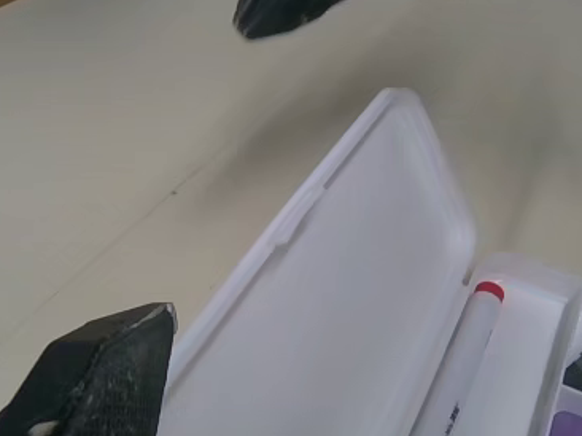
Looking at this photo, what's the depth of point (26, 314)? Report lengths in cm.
27.6
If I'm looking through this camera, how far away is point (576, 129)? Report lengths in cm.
37.7
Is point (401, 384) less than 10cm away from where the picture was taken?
no
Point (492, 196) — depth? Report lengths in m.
0.331
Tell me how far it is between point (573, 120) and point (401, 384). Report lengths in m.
0.237
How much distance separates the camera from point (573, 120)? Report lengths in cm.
38.4
